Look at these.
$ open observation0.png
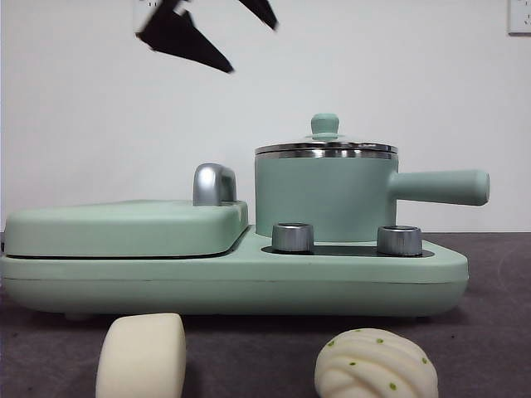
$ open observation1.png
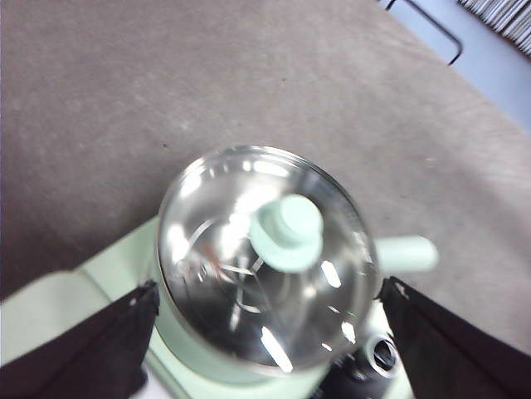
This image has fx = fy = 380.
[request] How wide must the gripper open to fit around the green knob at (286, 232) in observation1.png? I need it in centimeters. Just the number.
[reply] 4.5
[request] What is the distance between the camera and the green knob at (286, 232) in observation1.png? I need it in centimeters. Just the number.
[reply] 22.3
